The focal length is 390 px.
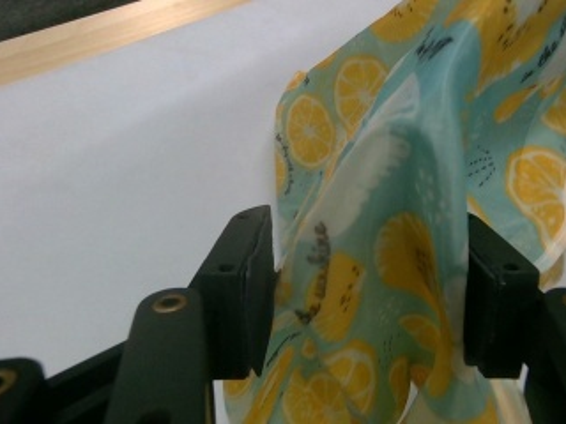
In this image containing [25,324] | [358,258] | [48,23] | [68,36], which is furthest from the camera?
[48,23]

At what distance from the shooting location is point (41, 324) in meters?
0.28

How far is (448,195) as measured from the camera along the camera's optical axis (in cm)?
7.6

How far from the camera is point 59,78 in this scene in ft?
1.18

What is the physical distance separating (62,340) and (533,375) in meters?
0.29

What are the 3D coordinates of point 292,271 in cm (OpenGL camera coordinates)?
(0.3, -1.6, -10.2)

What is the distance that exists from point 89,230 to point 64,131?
0.312 feet

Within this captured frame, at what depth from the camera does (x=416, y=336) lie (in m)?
0.10

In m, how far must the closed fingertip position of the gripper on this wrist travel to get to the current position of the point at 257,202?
0.22

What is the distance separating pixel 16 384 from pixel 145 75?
1.184 feet

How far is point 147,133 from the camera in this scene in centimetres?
34.7

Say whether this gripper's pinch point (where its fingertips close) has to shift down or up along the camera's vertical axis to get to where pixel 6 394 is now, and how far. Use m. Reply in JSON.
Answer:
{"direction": "down", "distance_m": 0.018}

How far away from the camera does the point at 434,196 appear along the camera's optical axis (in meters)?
0.08

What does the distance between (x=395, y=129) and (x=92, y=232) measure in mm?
286

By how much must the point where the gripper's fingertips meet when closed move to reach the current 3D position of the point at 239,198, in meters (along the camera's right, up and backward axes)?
(-0.055, 0.019, -0.219)

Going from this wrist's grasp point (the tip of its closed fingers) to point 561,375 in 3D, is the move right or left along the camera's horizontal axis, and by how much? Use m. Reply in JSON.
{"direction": "right", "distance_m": 0.024}

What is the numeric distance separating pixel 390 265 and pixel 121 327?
247 mm

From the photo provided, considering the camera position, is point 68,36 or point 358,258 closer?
point 358,258

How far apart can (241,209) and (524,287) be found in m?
0.27

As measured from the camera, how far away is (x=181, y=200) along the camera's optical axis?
0.33 m

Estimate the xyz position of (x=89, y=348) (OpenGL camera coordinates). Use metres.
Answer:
(-0.133, -0.095, -0.276)

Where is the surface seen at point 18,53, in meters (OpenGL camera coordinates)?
(-0.251, 0.151, -0.387)

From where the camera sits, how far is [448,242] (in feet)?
0.26

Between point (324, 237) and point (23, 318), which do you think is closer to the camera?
point (324, 237)

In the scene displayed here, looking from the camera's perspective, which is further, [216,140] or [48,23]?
[48,23]

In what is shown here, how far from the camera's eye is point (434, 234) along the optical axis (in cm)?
8.1

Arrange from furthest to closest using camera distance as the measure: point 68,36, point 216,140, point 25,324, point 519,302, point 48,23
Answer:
point 48,23, point 68,36, point 216,140, point 25,324, point 519,302
